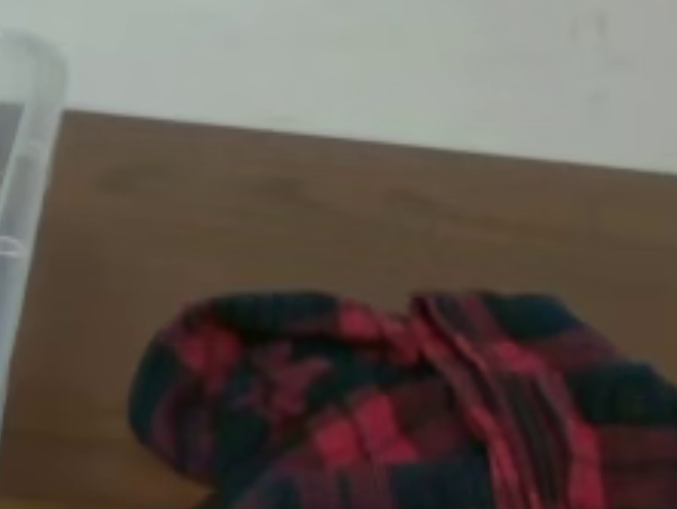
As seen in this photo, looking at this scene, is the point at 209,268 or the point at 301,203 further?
the point at 301,203

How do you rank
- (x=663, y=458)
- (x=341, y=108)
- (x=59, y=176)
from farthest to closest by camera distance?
(x=341, y=108) → (x=59, y=176) → (x=663, y=458)

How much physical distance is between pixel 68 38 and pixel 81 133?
57mm

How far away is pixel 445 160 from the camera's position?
2.093ft

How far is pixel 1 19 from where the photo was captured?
56.0 cm

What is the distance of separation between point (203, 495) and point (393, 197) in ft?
0.900

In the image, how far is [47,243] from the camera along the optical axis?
1.523 ft

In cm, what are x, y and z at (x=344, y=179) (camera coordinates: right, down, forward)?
(0.1, -4.4, 58.8)

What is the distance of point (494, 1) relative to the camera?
0.608m

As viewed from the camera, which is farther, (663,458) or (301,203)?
(301,203)

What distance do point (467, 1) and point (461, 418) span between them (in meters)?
0.349

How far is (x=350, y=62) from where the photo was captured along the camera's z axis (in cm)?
61.2

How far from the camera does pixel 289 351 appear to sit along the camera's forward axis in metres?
0.356

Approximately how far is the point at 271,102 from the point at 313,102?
0.026 meters

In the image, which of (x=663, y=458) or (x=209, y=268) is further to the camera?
(x=209, y=268)

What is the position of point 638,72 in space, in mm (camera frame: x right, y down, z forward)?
(179, -112, 647)

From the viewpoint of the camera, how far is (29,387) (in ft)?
1.225

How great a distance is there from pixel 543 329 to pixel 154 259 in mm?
192

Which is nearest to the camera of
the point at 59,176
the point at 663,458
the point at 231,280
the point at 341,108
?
the point at 663,458

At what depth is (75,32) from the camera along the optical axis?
1.881 feet

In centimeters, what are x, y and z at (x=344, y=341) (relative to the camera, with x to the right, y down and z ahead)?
(0.1, 3.1, 36.2)

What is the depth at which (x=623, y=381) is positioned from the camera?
0.338m

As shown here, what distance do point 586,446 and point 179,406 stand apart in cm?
13.7
